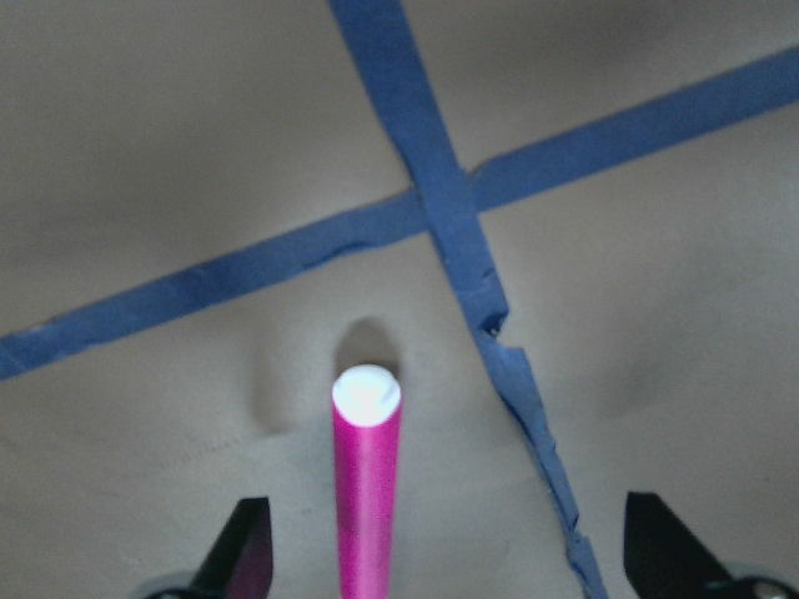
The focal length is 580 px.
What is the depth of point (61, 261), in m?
0.110
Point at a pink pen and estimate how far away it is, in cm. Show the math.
Pixel: (365, 481)
Opposite edges: (335, 481), (396, 481)
Apparent size = 396 - 335 = 61 px
True size: about 1.5 cm
Distance from the camera = focal length * true size / apparent size = 580 * 1.5 / 61 = 14.3 cm
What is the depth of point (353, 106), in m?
0.096
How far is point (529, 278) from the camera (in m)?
0.121
